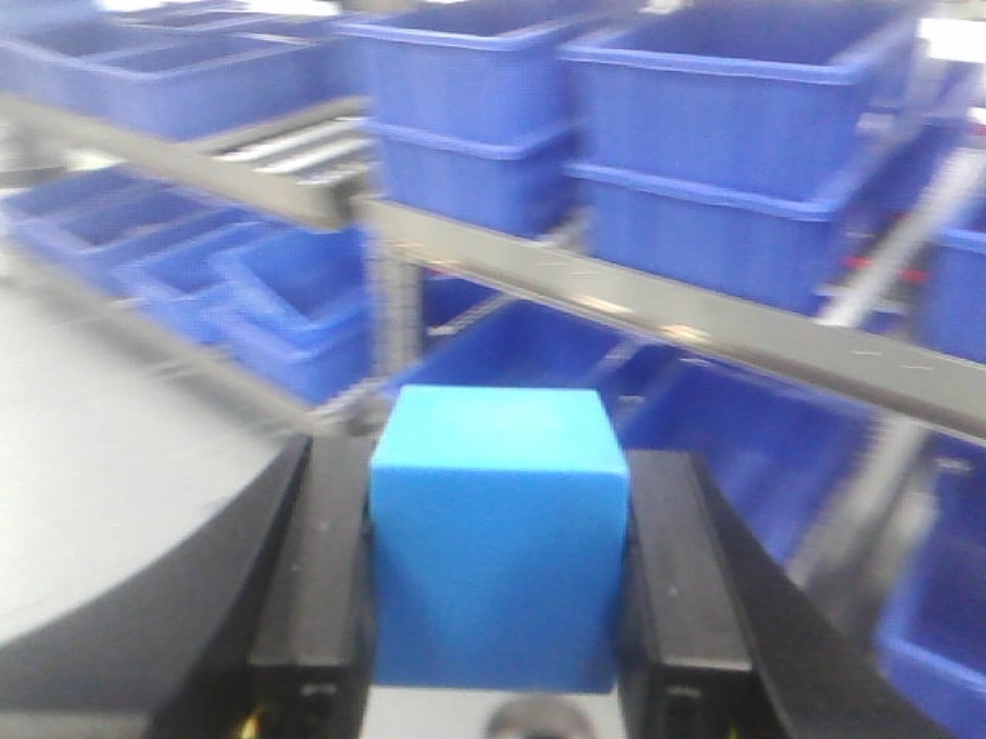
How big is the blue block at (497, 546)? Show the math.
Actual span ≈ 4.3 cm
Opposite edges: (495, 689), (501, 390)
Span in pixels = sqrt((501 - 495)^2 + (689 - 390)^2) = 299 px
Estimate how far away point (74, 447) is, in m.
1.940
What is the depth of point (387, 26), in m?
1.221
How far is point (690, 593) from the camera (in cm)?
8.5
